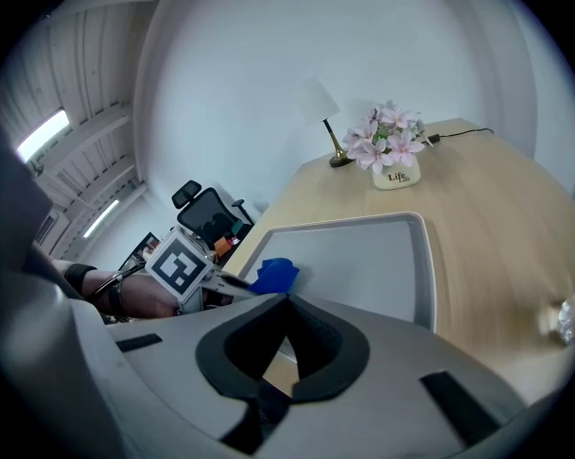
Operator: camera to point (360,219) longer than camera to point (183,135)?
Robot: No.
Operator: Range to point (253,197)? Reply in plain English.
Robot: About 55.8 in from the camera.
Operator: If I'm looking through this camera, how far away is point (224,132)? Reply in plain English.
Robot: Maybe 39.5 in.
